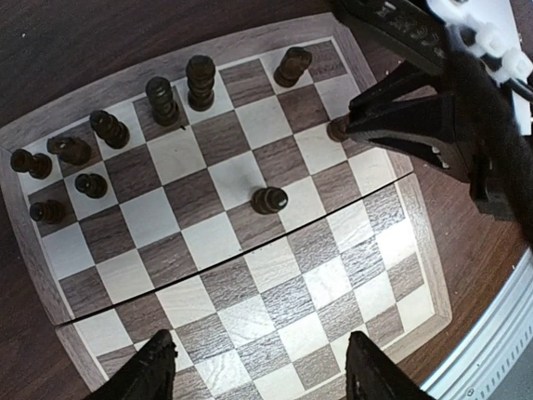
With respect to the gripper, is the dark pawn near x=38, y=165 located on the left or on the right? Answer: Left
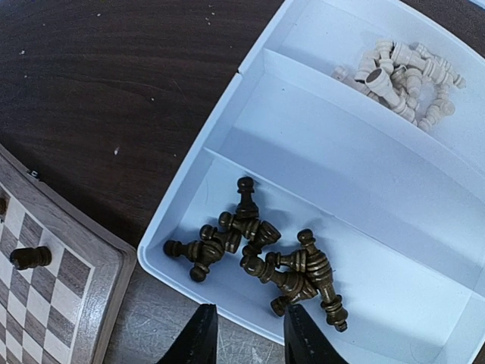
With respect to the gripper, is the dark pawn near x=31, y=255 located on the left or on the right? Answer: Left
